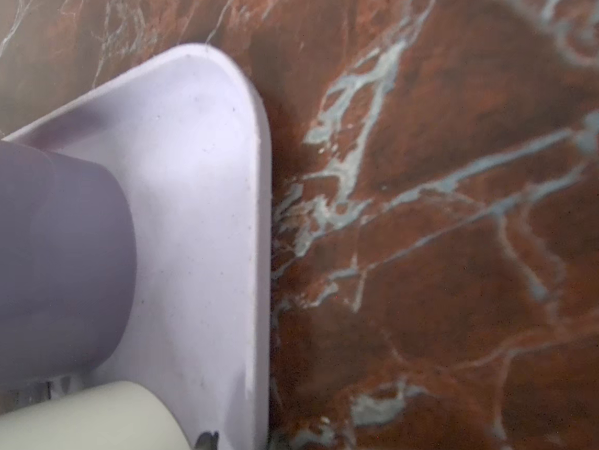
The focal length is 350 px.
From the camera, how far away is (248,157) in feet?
0.306

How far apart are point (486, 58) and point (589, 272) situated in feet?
0.140

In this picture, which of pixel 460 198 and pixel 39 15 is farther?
pixel 39 15

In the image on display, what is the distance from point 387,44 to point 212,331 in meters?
0.084

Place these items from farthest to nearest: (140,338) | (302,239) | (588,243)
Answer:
(140,338)
(302,239)
(588,243)

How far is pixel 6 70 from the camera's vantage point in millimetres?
210

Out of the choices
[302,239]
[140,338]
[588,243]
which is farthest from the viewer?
[140,338]

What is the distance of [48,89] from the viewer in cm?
17.8

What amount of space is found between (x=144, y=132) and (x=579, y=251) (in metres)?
0.123

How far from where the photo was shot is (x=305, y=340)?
94mm

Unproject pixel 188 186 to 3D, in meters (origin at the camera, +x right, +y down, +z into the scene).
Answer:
(-0.037, -0.011, 0.111)

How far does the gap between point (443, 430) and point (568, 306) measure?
32 millimetres

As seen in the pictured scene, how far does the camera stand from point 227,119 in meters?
0.105

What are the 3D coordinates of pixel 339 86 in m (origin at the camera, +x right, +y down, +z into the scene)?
(0.009, -0.033, 0.096)

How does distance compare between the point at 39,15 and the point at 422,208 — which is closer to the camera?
the point at 422,208

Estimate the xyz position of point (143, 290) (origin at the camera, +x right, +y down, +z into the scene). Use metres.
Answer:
(-0.057, 0.022, 0.119)

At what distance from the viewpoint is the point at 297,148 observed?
100 mm

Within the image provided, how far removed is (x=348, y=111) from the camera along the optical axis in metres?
0.095

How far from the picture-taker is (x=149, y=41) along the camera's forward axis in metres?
0.137

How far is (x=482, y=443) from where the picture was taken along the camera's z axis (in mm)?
75

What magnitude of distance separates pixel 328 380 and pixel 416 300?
29 millimetres

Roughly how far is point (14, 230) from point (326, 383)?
0.097 meters
